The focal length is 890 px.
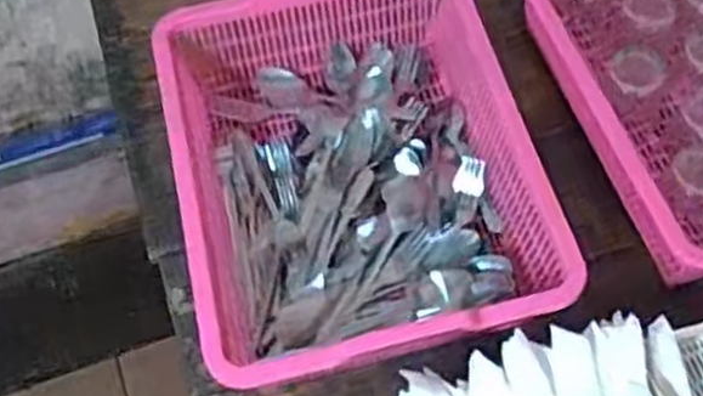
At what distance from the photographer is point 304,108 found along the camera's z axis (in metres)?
0.919

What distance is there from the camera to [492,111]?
0.821 m

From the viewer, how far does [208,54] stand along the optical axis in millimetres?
913

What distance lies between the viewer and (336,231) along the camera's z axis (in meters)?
0.821

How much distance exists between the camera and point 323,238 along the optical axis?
32.23 inches

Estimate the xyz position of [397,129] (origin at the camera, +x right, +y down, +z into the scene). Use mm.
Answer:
(46, -69, 884)

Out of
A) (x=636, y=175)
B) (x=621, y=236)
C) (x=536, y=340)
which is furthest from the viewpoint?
(x=621, y=236)

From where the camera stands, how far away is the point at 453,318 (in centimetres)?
69.6

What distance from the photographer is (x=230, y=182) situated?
872mm

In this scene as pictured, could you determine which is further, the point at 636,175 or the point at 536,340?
the point at 636,175

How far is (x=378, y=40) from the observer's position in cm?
92.7

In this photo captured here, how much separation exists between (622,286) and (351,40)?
0.366 m

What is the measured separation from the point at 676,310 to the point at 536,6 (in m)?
0.316

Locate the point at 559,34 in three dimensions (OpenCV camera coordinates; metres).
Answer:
(0.198, -0.156, 0.839)

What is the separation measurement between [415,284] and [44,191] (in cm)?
101.4

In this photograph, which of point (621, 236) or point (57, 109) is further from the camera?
point (57, 109)

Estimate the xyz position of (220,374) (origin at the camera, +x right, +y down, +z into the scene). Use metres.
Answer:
(-0.101, 0.136, 0.691)

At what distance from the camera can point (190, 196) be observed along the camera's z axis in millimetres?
763

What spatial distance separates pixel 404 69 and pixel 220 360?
385 millimetres

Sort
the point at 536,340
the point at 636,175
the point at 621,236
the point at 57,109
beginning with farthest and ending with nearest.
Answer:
1. the point at 57,109
2. the point at 621,236
3. the point at 636,175
4. the point at 536,340

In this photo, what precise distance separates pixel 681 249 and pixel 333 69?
0.384 meters

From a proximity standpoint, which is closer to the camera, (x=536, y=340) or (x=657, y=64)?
(x=536, y=340)

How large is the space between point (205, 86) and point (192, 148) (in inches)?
5.65
